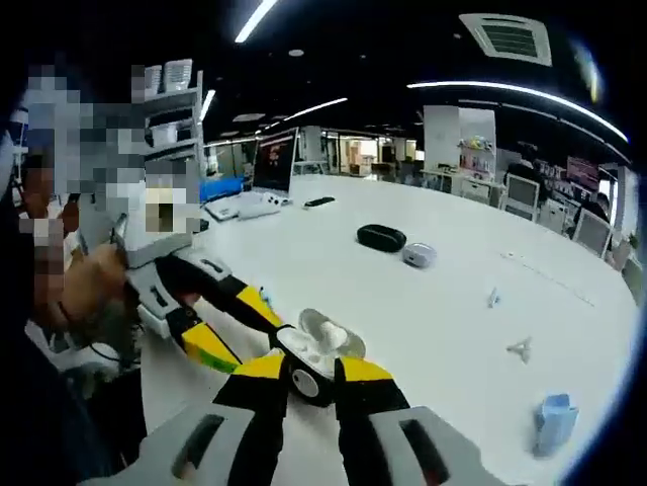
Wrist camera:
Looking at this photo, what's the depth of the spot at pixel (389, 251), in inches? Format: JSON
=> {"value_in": 13.5}
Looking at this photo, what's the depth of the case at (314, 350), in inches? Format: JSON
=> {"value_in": 5.3}
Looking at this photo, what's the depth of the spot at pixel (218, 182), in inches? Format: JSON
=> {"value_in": 40.0}
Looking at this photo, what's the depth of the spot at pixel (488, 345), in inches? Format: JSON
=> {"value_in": 5.8}
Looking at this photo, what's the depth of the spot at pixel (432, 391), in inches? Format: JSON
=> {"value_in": 4.9}
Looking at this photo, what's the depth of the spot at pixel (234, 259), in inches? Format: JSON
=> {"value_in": 13.8}
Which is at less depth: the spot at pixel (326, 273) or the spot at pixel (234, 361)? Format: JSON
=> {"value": "spot at pixel (234, 361)"}
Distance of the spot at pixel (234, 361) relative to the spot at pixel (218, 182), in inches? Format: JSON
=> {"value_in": 43.7}
